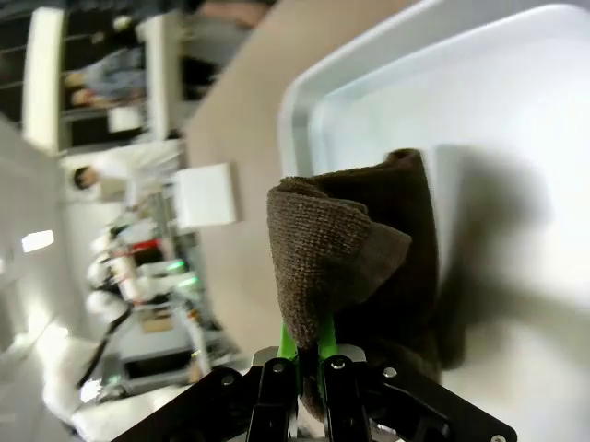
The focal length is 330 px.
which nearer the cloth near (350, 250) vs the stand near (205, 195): the cloth
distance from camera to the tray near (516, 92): 5.3 inches
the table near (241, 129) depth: 19.9 inches
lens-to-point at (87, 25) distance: 153.4 inches
